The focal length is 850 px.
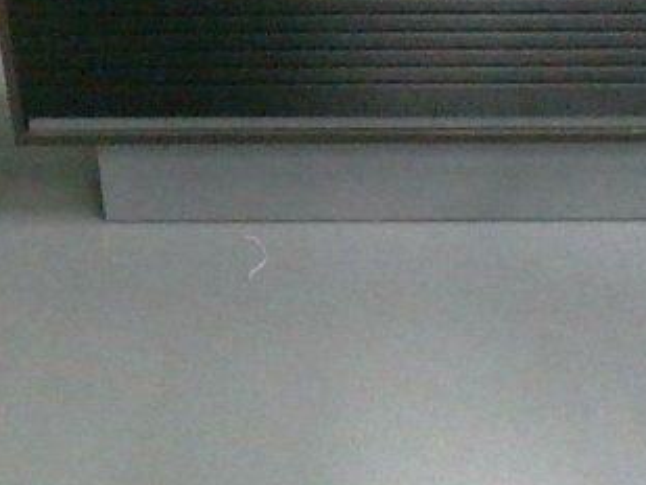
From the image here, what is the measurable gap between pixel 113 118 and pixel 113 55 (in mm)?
84

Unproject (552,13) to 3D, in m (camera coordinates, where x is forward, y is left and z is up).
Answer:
(1.007, -0.269, 0.271)

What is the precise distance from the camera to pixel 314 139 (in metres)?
1.065

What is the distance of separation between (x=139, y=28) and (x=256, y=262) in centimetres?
33.5

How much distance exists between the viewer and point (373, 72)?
1026 mm

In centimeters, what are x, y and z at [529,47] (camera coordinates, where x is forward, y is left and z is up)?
(102.5, -24.6, 23.6)

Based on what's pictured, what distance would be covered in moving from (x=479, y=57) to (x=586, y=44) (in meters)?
0.128

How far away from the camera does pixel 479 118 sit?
42.29 inches

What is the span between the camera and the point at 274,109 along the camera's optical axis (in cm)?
104.3

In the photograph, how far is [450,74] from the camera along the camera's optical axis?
103.6 cm

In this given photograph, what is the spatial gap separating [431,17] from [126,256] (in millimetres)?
495

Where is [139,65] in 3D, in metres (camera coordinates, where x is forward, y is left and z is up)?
(1.002, 0.224, 0.216)

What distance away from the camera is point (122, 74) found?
3.304 ft

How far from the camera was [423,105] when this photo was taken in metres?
1.056

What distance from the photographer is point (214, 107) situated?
40.79 inches

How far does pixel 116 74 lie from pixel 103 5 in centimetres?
8.6

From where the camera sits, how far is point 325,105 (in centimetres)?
104.6
